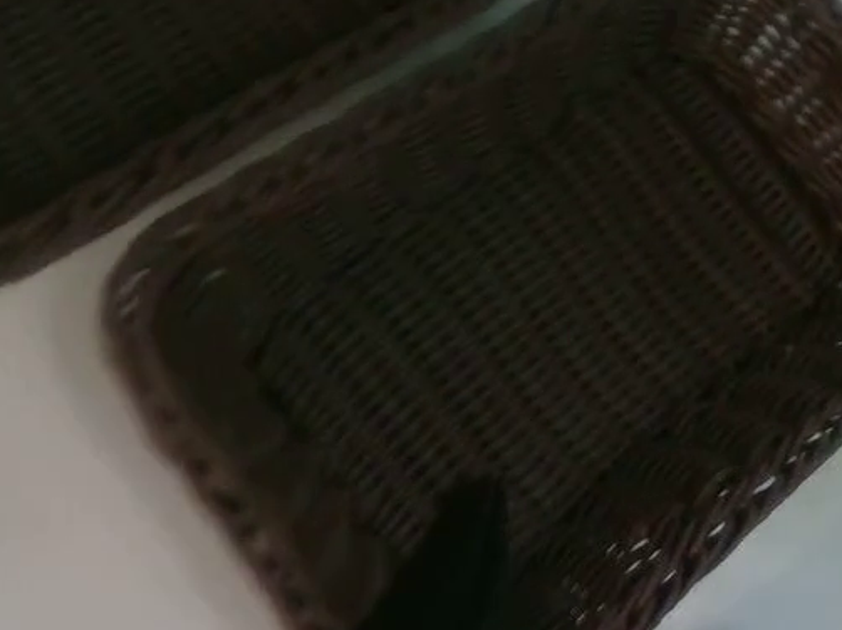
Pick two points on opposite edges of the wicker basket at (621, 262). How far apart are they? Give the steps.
Physical size ≈ 19.0 cm
Edge pixels: (402, 87), (737, 542)
Size in the image = √((737 - 402)² + (542 - 87)²) = 565 px
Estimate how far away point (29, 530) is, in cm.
34.6
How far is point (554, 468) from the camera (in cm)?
37.9
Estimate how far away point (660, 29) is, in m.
0.426
